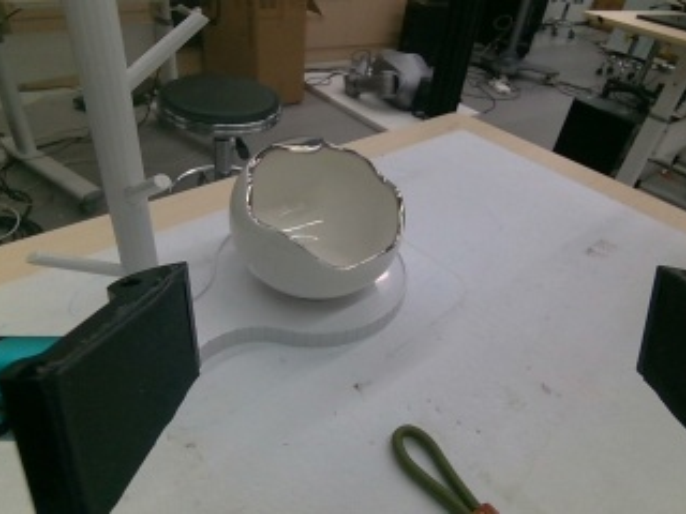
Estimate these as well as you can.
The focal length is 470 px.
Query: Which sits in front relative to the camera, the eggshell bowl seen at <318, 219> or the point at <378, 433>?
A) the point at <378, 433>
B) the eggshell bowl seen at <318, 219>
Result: A
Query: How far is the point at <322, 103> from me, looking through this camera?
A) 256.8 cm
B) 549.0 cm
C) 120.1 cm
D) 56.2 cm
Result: A
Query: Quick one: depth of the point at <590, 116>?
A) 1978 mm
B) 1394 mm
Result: A
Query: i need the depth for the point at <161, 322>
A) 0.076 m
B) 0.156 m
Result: A
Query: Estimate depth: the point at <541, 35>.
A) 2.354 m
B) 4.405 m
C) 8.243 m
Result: B
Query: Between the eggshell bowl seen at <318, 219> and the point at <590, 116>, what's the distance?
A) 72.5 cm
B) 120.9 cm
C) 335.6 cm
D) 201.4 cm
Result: D
